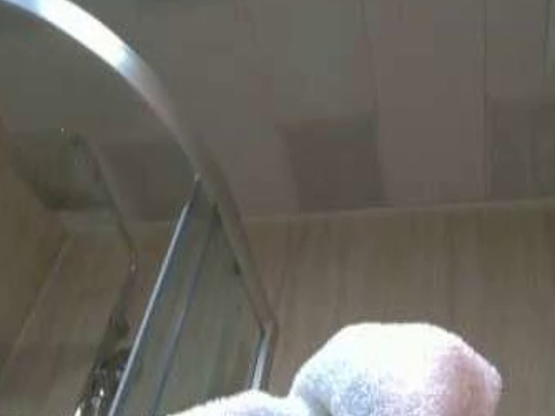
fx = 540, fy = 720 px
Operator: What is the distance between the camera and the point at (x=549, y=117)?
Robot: Approx. 142.5 centimetres.
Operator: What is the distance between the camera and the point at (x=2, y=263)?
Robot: Approx. 184.9 centimetres.
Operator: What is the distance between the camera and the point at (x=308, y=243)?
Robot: Approx. 177.0 centimetres.
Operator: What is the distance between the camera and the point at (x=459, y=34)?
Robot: Approx. 137.5 centimetres.
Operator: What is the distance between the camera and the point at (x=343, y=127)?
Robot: Approx. 160.3 centimetres.
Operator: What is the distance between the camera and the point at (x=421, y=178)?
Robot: Approx. 163.0 centimetres.
